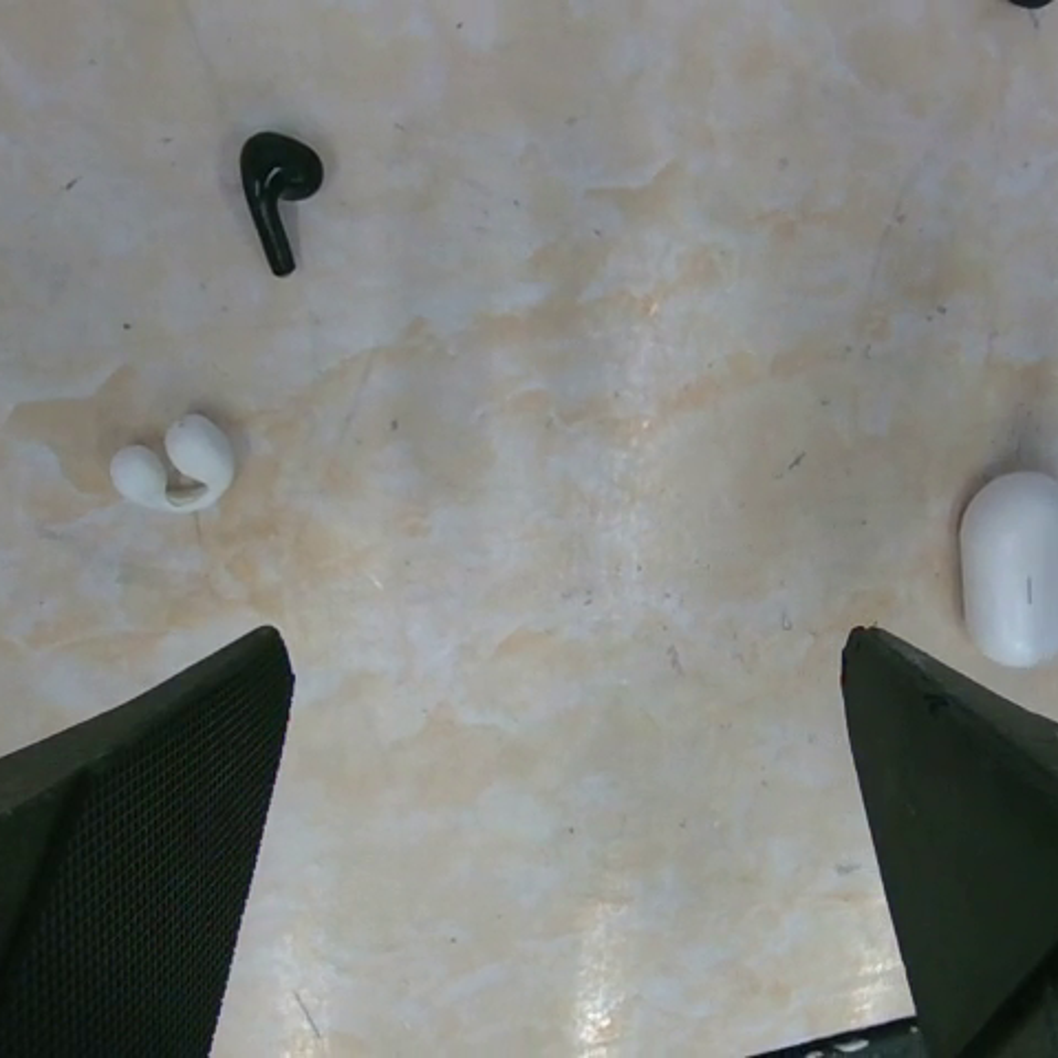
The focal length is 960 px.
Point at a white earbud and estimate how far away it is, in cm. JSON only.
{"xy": [197, 446], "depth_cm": 22.6}
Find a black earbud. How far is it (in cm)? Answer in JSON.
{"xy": [281, 170], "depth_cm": 21.4}
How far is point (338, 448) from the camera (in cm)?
24.8
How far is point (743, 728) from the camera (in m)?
0.31
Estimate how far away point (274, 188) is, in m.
0.21
